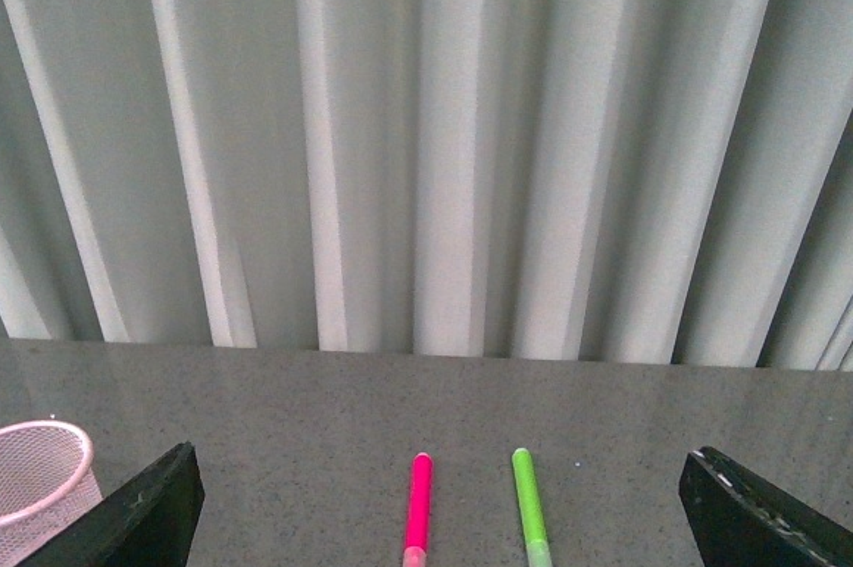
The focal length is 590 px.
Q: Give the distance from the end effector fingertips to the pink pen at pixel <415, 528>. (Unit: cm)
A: Roughly 33.9 cm
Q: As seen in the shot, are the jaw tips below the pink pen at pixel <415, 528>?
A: No
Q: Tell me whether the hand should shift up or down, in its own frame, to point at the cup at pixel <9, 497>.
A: Down
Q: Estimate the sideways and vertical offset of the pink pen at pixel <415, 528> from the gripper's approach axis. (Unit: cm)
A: 1.4 cm right / 26.1 cm down
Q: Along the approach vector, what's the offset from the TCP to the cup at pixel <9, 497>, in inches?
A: Roughly 7.7 in
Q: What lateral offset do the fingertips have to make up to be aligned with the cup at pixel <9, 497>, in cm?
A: 25.1 cm left
